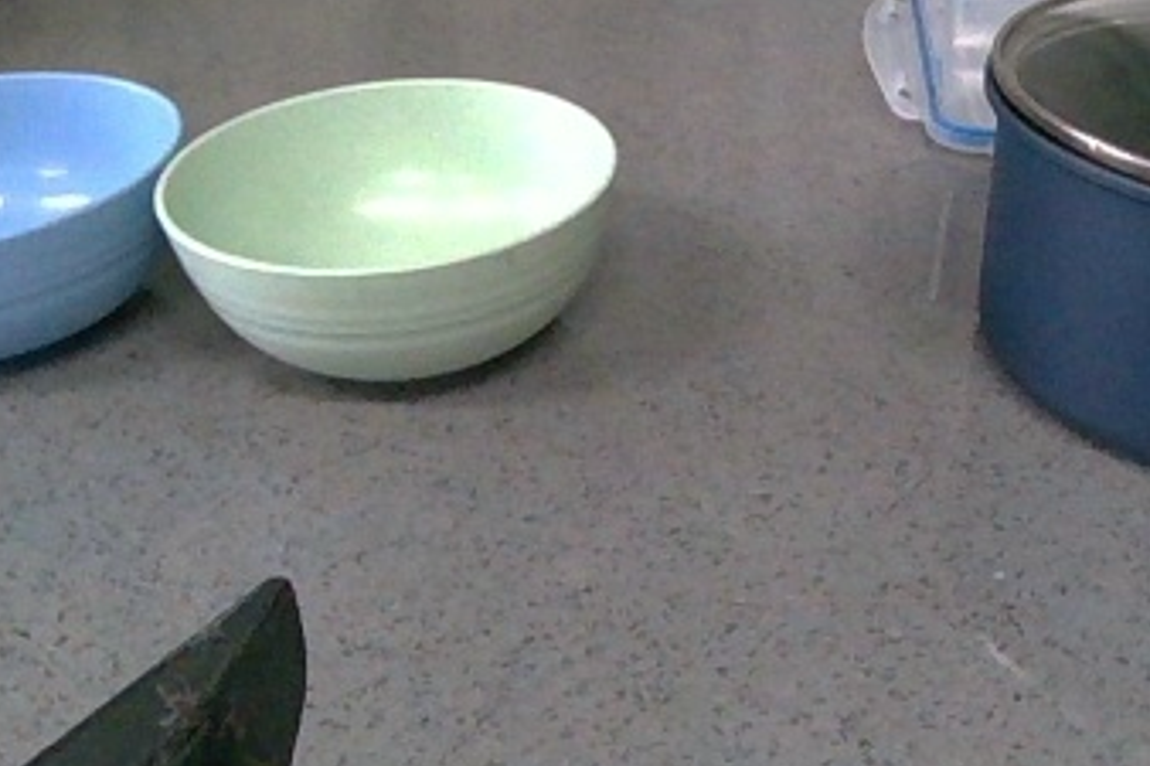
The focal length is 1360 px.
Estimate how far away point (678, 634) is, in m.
0.31
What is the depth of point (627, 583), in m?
0.33
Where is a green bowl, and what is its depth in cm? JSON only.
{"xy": [386, 229], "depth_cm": 45.9}
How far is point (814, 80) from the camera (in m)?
0.62
